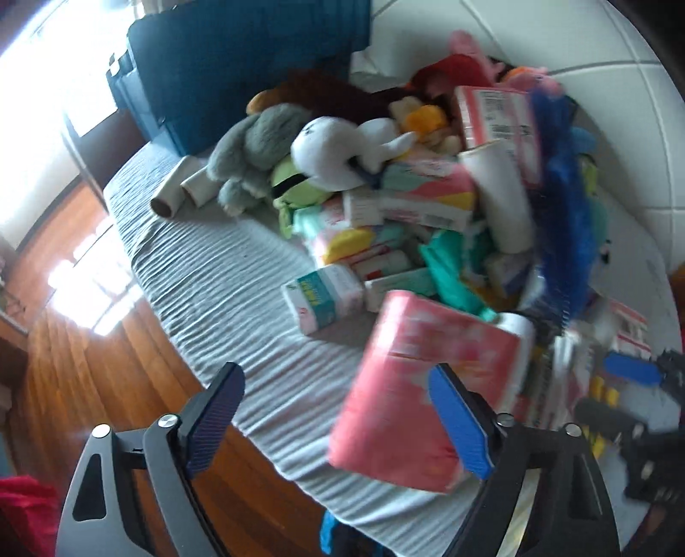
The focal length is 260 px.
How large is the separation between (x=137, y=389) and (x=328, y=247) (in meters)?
1.23

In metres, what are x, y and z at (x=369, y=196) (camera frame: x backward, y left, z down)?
(-0.206, -0.026, -0.079)

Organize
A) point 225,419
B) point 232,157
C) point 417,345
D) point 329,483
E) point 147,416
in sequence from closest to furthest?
point 225,419, point 417,345, point 329,483, point 232,157, point 147,416

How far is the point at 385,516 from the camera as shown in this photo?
0.491 ft

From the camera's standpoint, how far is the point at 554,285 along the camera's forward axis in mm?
172

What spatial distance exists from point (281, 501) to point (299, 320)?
2.954 feet

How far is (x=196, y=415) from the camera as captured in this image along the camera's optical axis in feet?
0.23

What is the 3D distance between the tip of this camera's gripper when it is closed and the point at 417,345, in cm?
4.4

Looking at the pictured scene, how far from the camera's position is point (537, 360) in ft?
0.58

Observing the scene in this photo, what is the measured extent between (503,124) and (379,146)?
5.44 inches

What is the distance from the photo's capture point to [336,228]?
0.753 feet

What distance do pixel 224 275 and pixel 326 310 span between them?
0.418 feet

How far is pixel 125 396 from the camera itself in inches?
33.99

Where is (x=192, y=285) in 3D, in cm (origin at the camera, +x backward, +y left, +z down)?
(-25.8, 16.0, -0.8)

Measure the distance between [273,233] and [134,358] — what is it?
46.90 inches

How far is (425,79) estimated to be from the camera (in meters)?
0.26

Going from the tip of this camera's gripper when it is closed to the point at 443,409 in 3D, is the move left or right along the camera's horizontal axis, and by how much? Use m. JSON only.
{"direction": "right", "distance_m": 0.041}

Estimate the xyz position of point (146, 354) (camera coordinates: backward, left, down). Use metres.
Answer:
(-0.971, 0.894, 0.287)

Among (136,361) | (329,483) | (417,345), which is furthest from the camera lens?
(136,361)

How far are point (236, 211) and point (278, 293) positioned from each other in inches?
4.92

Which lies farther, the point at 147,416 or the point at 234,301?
the point at 147,416

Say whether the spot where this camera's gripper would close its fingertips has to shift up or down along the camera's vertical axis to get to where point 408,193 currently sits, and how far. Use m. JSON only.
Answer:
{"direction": "up", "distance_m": 0.111}

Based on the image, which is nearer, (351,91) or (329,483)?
(329,483)

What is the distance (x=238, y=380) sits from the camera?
4.01 inches

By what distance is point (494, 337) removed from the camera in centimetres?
12.8

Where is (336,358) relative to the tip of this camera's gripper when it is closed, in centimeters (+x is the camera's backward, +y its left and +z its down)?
(-8.7, 0.1, 2.1)

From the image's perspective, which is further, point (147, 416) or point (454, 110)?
point (147, 416)
